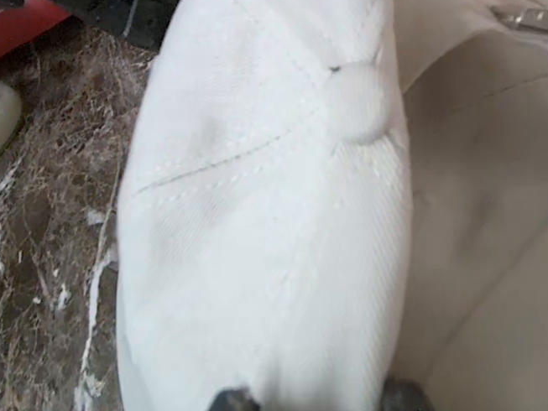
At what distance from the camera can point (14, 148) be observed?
395mm

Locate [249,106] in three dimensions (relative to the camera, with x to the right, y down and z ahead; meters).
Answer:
(-0.005, -0.022, 0.130)

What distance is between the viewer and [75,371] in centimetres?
30.0

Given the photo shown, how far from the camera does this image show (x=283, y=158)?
0.385 feet

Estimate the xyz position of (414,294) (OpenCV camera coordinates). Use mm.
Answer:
(36, 19, 143)

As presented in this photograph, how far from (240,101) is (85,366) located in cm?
20.6

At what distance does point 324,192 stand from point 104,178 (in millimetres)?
264

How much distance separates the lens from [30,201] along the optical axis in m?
0.367

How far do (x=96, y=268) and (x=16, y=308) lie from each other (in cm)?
5.3

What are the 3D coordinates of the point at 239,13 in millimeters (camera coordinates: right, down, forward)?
(-9, -48, 143)

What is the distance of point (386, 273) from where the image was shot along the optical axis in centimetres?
9.5

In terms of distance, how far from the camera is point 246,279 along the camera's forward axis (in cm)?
11.4

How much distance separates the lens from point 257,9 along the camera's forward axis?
0.140m

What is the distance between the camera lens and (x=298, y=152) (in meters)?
0.114

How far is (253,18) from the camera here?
0.456 feet
